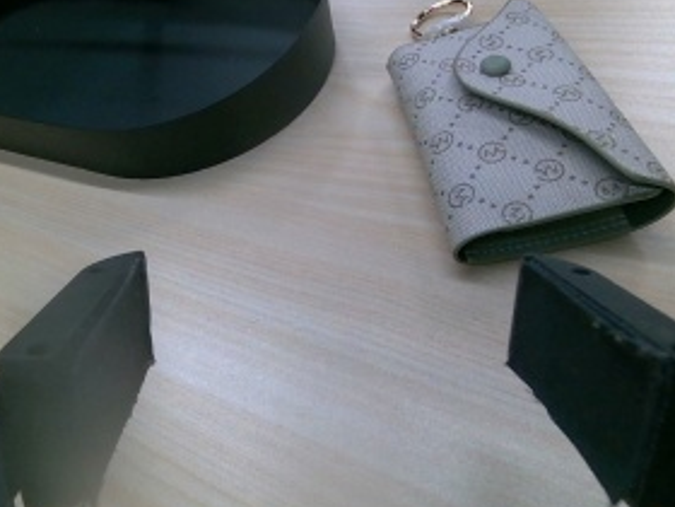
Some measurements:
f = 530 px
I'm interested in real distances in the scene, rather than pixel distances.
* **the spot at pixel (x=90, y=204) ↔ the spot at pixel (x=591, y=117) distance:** 19.7 centimeters
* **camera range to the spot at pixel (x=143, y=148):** 21.1 centimeters
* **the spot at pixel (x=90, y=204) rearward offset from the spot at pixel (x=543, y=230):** 5.1 centimeters
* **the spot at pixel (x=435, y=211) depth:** 19.2 centimeters
